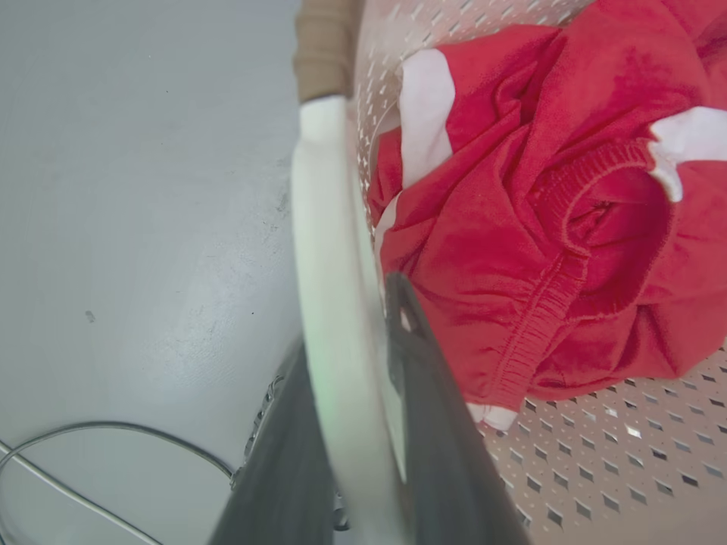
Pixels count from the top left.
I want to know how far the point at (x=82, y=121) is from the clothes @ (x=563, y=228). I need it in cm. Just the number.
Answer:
41.8
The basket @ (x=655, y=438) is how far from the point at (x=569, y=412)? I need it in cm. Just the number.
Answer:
4.8
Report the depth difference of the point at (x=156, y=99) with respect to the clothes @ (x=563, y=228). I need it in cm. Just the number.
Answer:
15.0
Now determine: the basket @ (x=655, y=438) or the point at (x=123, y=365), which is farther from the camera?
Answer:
point at (x=123, y=365)
